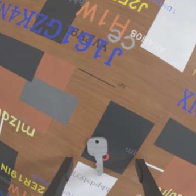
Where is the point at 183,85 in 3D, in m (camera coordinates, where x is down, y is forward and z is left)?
(-0.013, 0.145, -0.083)

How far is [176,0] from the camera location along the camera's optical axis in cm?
13.2

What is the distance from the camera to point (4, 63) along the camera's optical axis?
153 mm

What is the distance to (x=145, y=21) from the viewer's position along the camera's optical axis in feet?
0.455

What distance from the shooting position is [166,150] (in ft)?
0.509

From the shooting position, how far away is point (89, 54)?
5.78 inches

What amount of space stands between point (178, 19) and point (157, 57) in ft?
0.154

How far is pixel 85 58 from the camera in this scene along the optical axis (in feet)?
0.484

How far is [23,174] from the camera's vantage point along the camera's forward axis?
0.171 metres

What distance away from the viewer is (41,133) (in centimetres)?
16.1

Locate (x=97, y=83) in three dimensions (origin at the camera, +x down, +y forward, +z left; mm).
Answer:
(-14, 150, 1)

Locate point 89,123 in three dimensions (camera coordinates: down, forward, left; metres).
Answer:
(0.024, 0.156, 0.008)

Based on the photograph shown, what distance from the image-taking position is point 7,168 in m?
0.173

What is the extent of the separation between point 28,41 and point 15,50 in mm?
17
